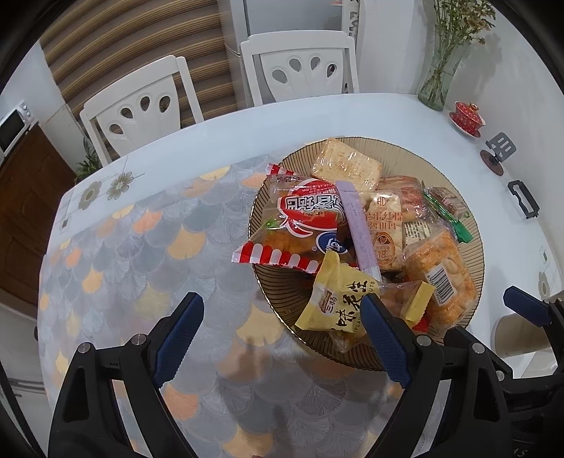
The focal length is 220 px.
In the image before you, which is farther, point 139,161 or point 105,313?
point 139,161

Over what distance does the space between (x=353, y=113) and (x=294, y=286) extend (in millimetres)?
425

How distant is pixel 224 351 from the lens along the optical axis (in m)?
0.206

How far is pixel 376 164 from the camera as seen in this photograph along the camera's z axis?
0.225 meters

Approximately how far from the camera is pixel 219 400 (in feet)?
0.583

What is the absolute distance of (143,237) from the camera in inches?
11.22

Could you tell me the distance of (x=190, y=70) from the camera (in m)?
1.083

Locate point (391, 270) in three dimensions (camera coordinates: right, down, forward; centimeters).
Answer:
(10.3, 3.2, 17.6)

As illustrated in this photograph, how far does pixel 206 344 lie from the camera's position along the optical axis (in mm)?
210

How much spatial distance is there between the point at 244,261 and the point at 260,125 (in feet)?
1.124

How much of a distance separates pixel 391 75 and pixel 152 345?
31.68 inches

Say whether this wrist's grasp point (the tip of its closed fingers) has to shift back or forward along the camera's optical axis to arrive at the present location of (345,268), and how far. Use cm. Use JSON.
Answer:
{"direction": "forward", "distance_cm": 2.9}

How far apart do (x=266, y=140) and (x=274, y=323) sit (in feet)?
1.026

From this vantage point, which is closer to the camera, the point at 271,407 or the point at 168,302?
the point at 271,407

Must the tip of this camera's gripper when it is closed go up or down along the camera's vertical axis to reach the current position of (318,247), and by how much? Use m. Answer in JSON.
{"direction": "up", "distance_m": 0.025}

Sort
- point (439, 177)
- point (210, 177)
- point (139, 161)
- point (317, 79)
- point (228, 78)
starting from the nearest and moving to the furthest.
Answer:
point (439, 177) → point (210, 177) → point (139, 161) → point (317, 79) → point (228, 78)

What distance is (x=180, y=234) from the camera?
28.2cm

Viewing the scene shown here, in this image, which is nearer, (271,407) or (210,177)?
(271,407)

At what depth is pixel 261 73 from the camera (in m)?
0.470

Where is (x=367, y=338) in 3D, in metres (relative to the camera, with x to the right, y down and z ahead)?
(0.071, 0.082, 0.147)

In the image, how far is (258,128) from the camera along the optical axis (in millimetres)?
399

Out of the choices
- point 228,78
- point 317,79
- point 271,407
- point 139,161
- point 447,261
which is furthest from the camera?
point 228,78

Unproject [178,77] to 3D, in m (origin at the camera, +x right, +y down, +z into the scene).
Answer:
(-0.278, -0.437, 0.432)

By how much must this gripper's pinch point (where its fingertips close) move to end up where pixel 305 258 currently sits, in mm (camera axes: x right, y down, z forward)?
(22, -16, 43)

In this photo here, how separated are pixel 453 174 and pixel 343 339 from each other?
1.364ft

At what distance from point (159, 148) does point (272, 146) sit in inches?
10.13

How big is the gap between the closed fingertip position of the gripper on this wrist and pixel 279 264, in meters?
0.042
